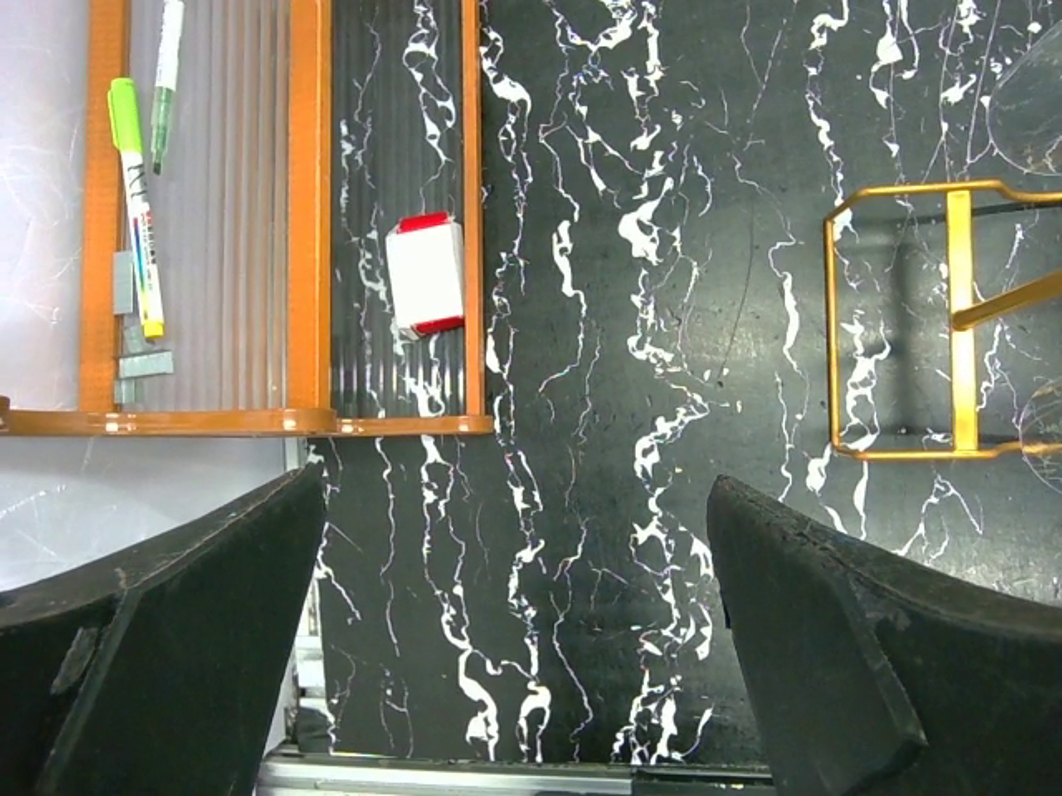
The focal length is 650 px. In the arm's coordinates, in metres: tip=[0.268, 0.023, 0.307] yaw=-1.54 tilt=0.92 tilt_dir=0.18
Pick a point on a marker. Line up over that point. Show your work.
Marker: at (123, 90)
Where the gripper would land: (603, 446)
Error right in the picture ≈ -0.239 m
Error up in the picture ≈ 0.190 m
Picture right, in the arm's axes = (cos(yaw), sin(yaw)) = (cos(-1.54), sin(-1.54)) = (0.031, -1.000)
Picture up, in the arm's axes = (-sin(yaw), cos(yaw)) = (1.000, 0.031)
Move = error right × picture right + error up × picture up = -0.239 × (0.031, -1.000) + 0.190 × (1.000, 0.031) = (0.183, 0.245) m
Target = tip + move = (0.268, 0.023) + (0.183, 0.245) = (0.451, 0.268) m
Length of the move = √(0.183² + 0.245²) = 0.306 m
Lined up before moving (within 0.02 m)? 0.306 ≥ 0.02, so no
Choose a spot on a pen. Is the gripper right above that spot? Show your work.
Pen: at (163, 53)
Where the gripper would land: (603, 446)
Error right in the picture ≈ -0.216 m
Error up in the picture ≈ 0.208 m
Picture right, in the arm's axes = (cos(yaw), sin(yaw)) = (cos(-1.54), sin(-1.54)) = (0.031, -1.000)
Picture up, in the arm's axes = (-sin(yaw), cos(yaw)) = (1.000, 0.031)
Move = error right × picture right + error up × picture up = -0.216 × (0.031, -1.000) + 0.208 × (1.000, 0.031) = (0.201, 0.222) m
Target = tip + move = (0.268, 0.023) + (0.201, 0.222) = (0.469, 0.245) m
Length of the move = √(0.201² + 0.222²) = 0.299 m
Lined up (within 0.02 m)? 0.299 ≥ 0.02, so no
